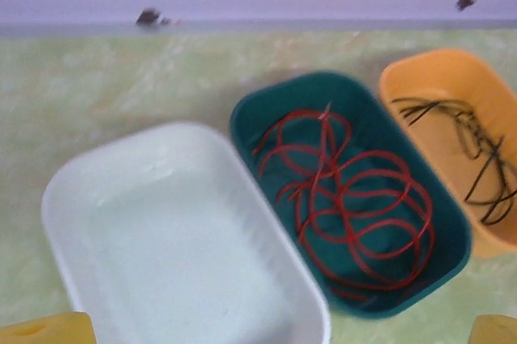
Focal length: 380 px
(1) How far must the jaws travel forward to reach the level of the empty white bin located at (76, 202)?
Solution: approximately 20.8 centimetres
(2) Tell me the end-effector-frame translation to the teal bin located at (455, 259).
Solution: right: 15.7 centimetres, down: 14.9 centimetres and forward: 20.3 centimetres
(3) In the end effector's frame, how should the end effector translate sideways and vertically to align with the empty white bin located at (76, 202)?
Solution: left: 17.9 centimetres and down: 9.4 centimetres
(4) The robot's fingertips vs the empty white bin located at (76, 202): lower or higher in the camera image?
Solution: lower
